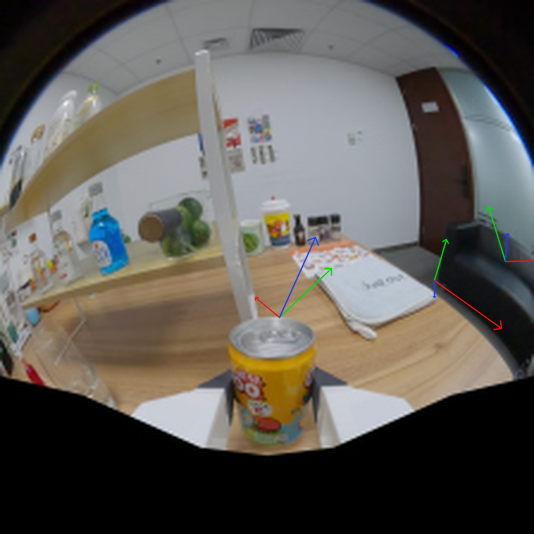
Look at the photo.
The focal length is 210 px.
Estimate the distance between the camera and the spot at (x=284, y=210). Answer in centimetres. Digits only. 58.5
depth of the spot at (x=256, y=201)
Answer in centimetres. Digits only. 190.5
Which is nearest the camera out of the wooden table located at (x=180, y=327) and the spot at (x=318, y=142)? wooden table located at (x=180, y=327)
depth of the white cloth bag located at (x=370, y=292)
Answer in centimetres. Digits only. 32.5
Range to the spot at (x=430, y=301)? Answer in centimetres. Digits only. 27.9
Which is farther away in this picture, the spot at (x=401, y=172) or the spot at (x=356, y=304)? spot at (x=401, y=172)
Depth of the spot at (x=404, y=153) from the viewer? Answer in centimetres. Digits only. 185.5
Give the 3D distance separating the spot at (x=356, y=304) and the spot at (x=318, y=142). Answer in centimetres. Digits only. 198.7
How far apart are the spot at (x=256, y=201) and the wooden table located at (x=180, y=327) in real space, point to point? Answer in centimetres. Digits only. 173.3
